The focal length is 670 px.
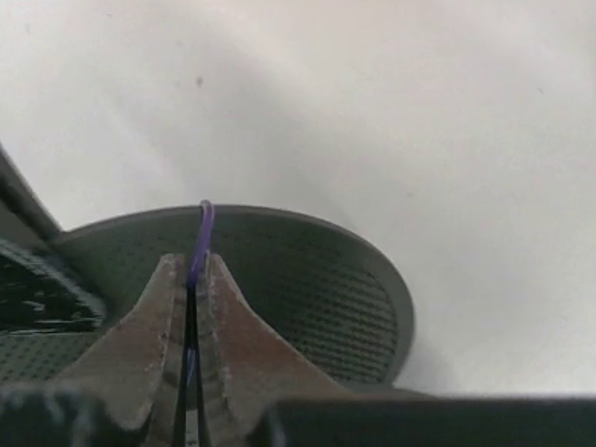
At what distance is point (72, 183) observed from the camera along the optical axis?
381 mm

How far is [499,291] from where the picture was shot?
0.336m

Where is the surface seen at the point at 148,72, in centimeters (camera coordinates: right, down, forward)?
(-9.0, -9.0, 38.6)

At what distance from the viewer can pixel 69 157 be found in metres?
0.384

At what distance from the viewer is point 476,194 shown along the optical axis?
0.345 m

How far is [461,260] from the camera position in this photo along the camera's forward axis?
34.1cm

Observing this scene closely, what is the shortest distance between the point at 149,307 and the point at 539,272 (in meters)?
0.269

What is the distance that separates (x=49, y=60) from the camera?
0.399m

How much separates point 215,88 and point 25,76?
0.129 m

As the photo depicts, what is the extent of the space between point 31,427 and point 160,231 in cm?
16.6

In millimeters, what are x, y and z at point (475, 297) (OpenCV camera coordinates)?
(83, 35, 337)

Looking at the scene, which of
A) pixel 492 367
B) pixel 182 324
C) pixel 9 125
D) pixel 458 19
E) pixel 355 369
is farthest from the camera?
pixel 9 125

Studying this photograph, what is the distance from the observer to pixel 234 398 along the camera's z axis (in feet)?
0.234

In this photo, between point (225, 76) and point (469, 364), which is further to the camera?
point (225, 76)

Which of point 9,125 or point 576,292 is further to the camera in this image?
point 9,125

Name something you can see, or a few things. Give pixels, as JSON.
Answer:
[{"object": "cable", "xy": [205, 223]}]

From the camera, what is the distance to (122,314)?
20.9 cm

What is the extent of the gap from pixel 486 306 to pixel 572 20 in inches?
5.99
